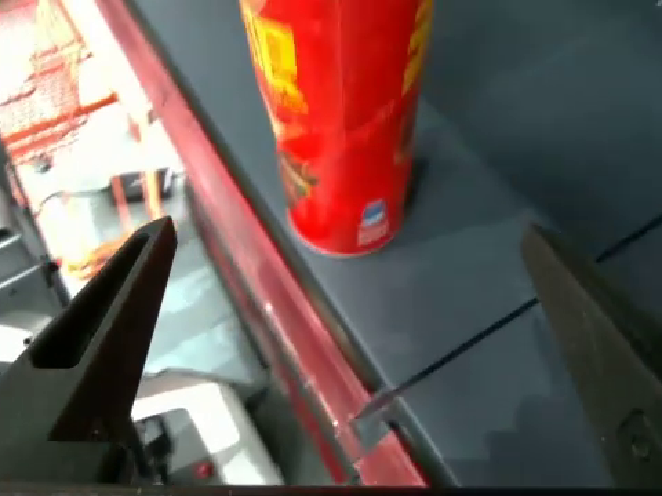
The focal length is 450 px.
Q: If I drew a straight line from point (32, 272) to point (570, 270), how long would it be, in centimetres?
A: 39.7 centimetres.
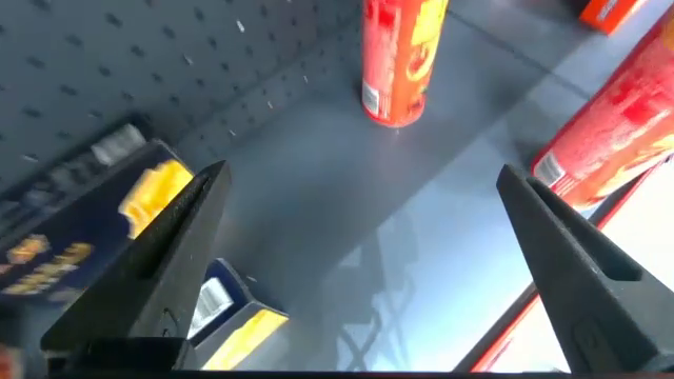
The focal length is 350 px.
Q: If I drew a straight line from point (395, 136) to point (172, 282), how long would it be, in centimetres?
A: 30.1 centimetres.
